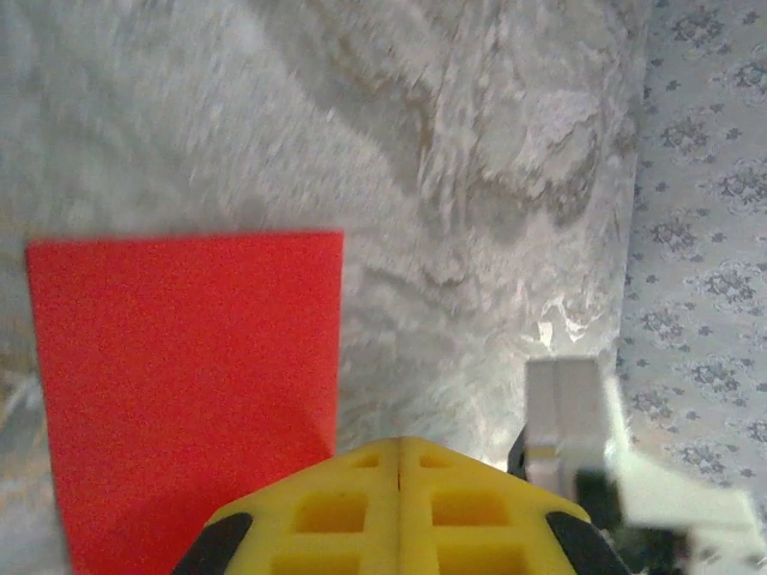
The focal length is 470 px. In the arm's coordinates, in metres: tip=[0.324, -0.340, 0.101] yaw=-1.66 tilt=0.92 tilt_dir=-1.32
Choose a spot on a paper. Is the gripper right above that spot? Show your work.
Paper: at (193, 383)
Spot straight below the gripper: (185, 372)
Error right in the picture ≈ 0.002 m
Error up in the picture ≈ -0.005 m
Picture right, in the arm's axes = (cos(yaw), sin(yaw)) = (cos(-1.66), sin(-1.66)) = (-0.089, -0.996)
Picture up, in the arm's axes = (-sin(yaw), cos(yaw)) = (0.996, -0.089)
Move = error right · picture right + error up · picture up = 0.002 · (-0.089, -0.996) + (-0.005) · (0.996, -0.089) = (-0.005, -0.002) m
Goal = tip + move = (0.324, -0.340) + (-0.005, -0.002) = (0.319, -0.342) m
Length of the move = √((-0.005)² + (-0.002)²) = 0.005 m
Lined up (within 0.02 m)? 0.005 < 0.02, so yes
